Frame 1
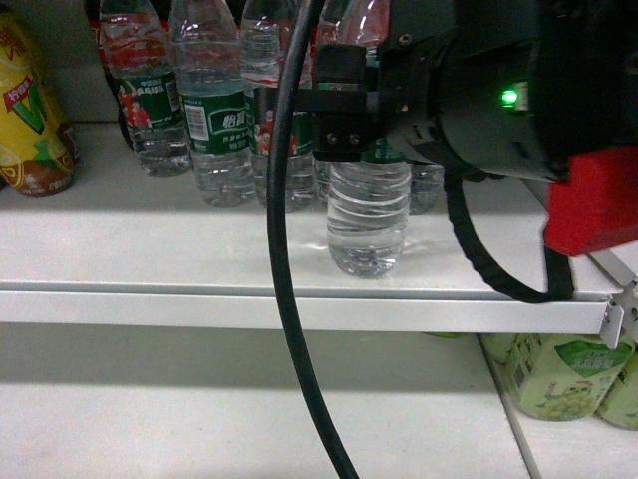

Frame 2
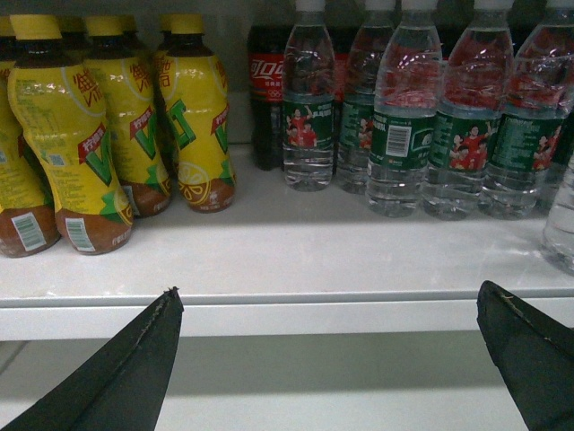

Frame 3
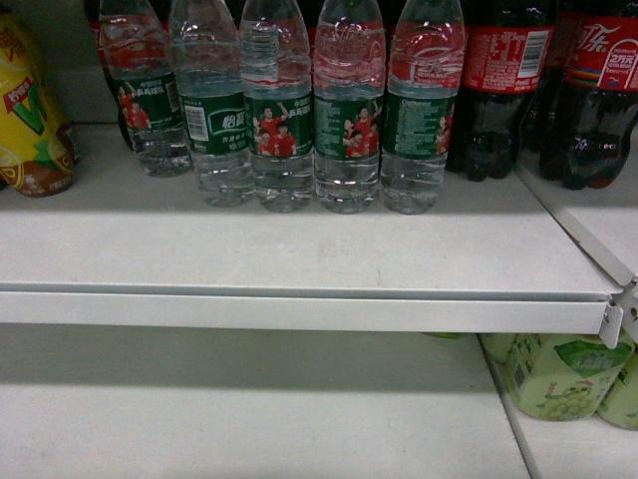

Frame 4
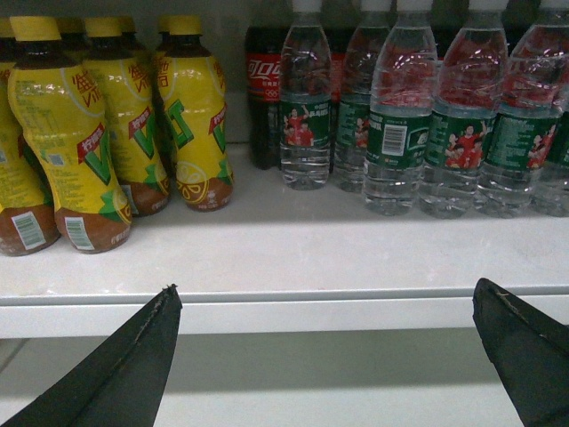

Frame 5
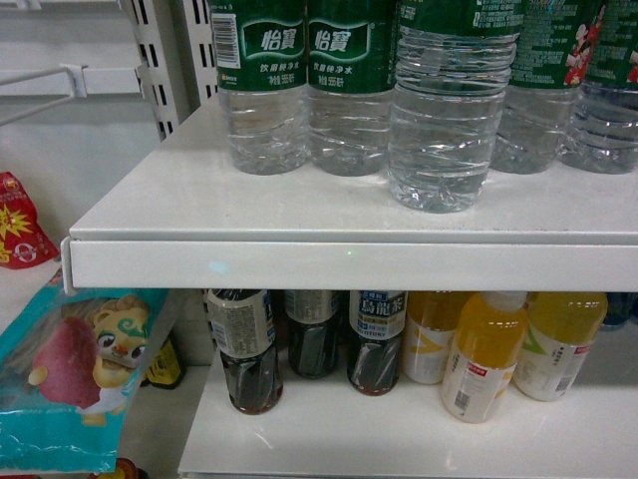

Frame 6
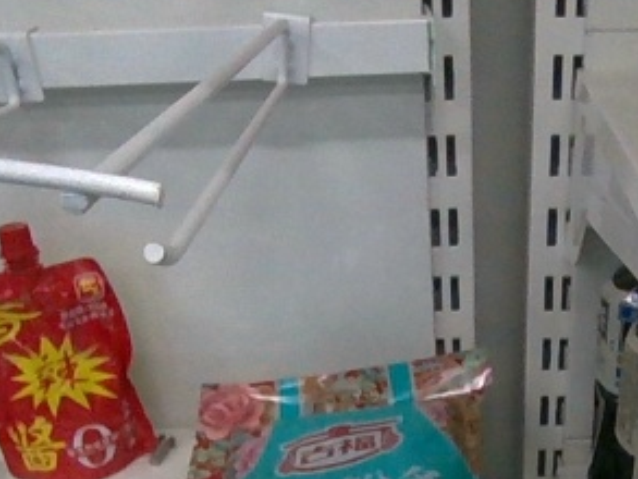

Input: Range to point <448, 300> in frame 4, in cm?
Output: 30.0 centimetres.
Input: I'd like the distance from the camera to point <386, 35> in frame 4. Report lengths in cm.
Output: 37.0 centimetres.
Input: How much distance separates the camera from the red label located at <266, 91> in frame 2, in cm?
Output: 45.2 centimetres.
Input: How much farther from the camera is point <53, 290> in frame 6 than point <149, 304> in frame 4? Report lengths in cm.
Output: 46.7 centimetres.
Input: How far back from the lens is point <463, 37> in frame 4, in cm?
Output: 32.6 centimetres.
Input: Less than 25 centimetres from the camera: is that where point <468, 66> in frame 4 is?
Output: No.
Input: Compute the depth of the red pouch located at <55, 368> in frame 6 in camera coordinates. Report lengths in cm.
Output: 57.4 centimetres.
